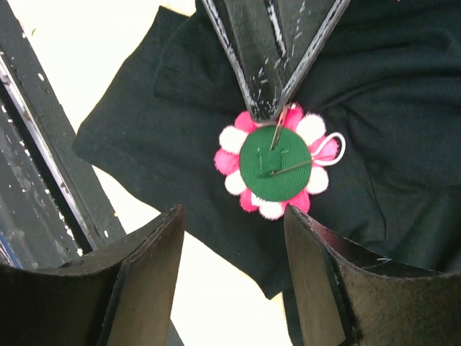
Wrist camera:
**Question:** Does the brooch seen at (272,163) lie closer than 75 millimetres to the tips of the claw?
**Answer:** Yep

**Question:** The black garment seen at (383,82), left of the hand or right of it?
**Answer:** Right

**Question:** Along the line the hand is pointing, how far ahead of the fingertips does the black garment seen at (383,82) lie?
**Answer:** Roughly 41 millimetres

